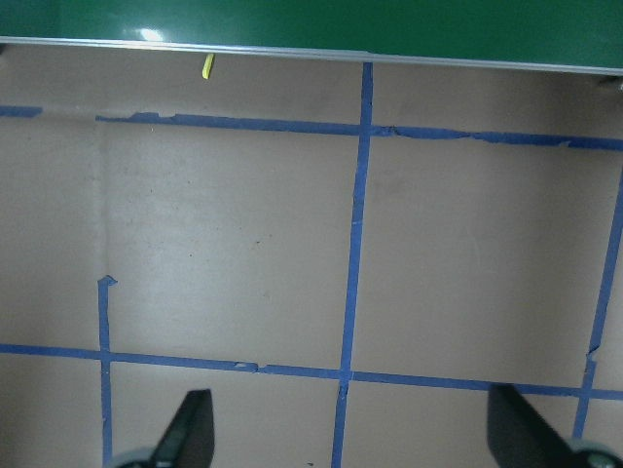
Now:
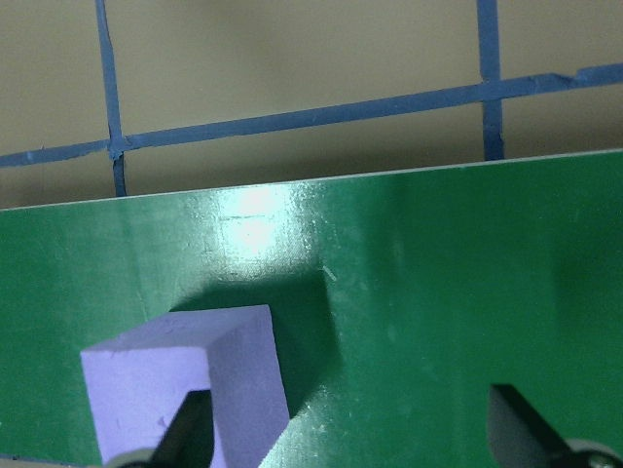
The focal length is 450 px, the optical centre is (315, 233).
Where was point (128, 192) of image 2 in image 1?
out of view
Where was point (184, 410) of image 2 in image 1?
on the gripper
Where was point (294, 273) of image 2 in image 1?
out of view
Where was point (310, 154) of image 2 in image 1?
out of view
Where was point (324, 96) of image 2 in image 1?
out of view
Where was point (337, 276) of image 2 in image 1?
out of view
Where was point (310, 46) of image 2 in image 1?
out of view
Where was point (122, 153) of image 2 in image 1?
out of view
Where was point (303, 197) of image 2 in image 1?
out of view
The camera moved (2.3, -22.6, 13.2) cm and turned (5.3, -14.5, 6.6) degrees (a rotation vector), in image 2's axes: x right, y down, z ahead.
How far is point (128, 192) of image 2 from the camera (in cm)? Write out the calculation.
Match in image 1: out of view, so can't triangulate
Depth by eye ≈ 31.3 cm
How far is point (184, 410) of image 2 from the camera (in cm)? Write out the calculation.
Match in image 1: it moves with the camera, so can't triangulate
Depth by eye ≈ 12.9 cm
